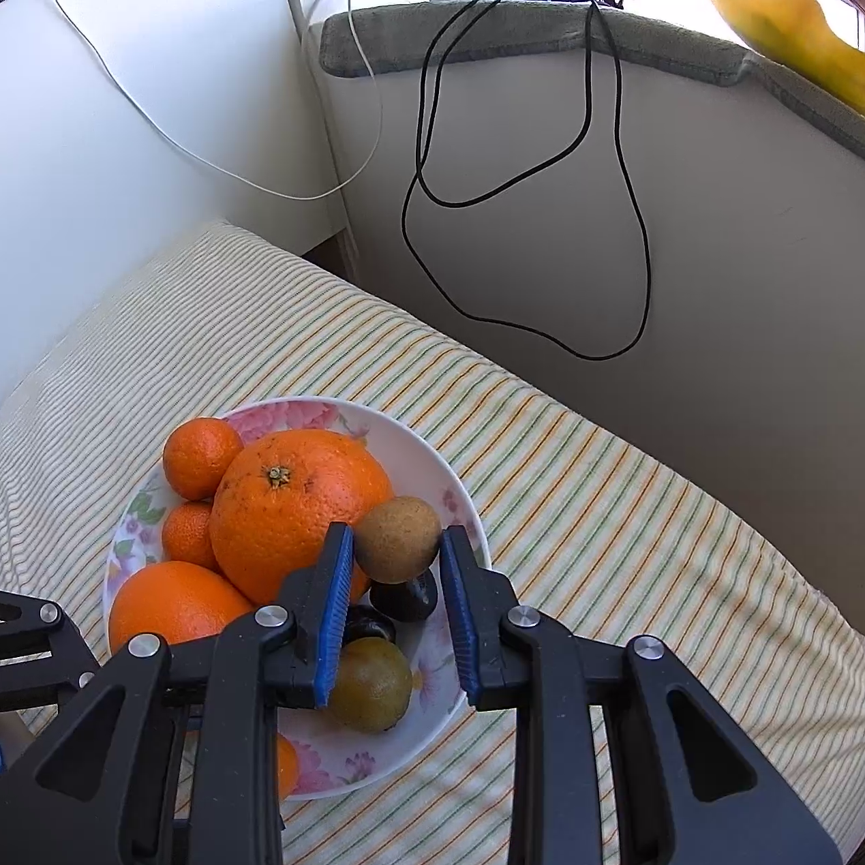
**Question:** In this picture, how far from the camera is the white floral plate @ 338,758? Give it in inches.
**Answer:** About 4 inches.

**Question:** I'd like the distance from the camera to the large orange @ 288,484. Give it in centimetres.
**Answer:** About 14 centimetres.

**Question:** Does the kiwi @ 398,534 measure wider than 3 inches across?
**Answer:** Nope.

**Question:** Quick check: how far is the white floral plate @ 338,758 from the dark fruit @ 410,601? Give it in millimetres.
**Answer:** About 66 millimetres.

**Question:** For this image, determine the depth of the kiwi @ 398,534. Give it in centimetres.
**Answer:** About 11 centimetres.

